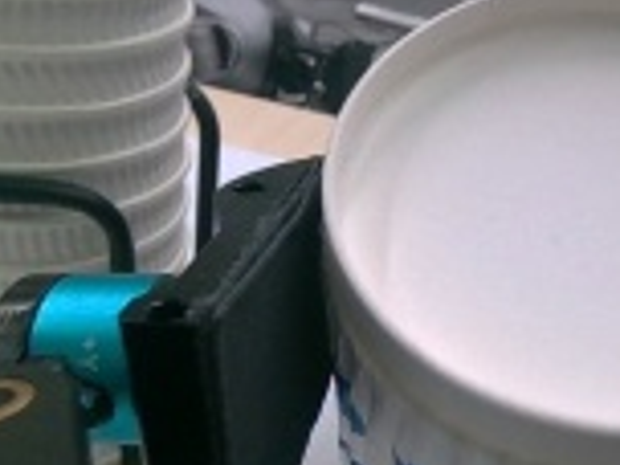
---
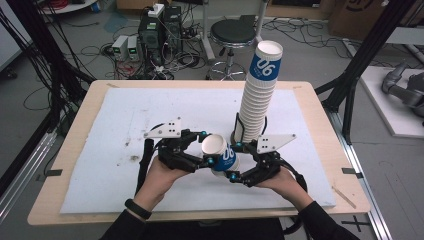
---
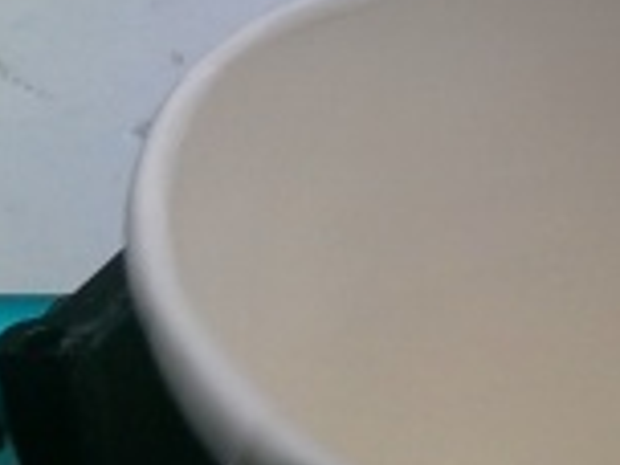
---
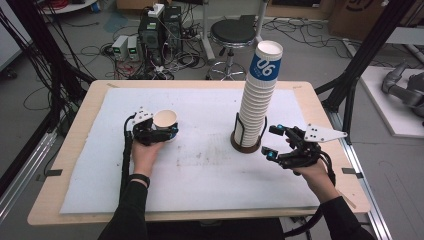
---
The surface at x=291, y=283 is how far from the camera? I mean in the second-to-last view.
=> ~3.6 inches.
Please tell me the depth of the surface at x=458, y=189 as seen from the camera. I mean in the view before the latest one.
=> ~3.9 inches.
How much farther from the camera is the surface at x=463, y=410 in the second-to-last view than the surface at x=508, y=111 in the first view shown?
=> 0.8 inches.
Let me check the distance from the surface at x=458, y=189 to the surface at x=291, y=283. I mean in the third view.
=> ~0.9 inches.
